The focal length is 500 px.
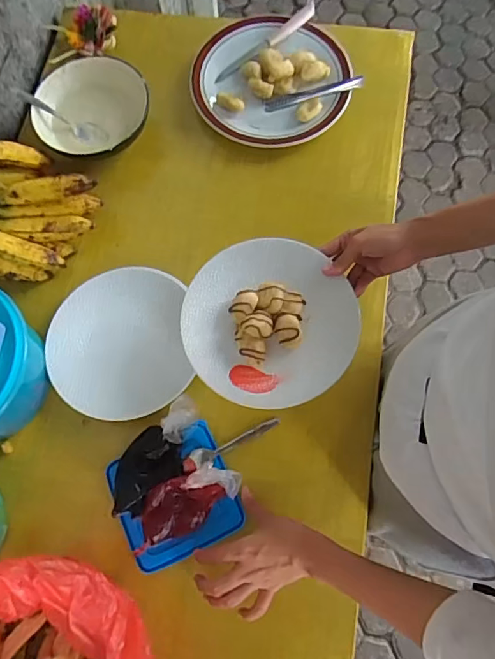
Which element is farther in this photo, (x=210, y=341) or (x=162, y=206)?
(x=162, y=206)

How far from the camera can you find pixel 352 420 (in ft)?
2.10

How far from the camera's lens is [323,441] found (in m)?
0.62

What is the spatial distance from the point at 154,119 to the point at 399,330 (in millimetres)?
928

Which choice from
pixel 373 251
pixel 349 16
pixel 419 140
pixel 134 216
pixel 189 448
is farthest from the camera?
pixel 349 16

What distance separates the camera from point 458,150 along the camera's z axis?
65.87 inches

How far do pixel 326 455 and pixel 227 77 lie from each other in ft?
1.96

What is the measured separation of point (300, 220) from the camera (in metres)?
0.73

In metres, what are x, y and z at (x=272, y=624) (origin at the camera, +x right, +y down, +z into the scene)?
(0.028, 0.332, 0.558)

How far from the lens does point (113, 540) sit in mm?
595

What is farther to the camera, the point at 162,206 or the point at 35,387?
the point at 162,206

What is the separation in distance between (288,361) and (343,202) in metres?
0.29

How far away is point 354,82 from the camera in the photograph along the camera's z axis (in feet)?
2.46

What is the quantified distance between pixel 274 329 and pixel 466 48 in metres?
1.79

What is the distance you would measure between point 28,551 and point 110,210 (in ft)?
1.54

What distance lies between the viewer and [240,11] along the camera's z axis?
201.1 centimetres

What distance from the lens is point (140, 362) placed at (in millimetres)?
659

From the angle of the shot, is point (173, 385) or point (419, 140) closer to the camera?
point (173, 385)

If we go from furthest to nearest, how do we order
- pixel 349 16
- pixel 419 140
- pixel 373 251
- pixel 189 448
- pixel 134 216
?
pixel 349 16, pixel 419 140, pixel 134 216, pixel 189 448, pixel 373 251

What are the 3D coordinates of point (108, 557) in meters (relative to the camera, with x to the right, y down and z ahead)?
(-0.166, 0.272, 0.592)

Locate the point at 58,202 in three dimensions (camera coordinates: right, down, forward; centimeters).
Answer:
(-26.5, -17.7, 69.4)

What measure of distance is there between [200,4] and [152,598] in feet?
4.77

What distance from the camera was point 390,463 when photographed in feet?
1.51
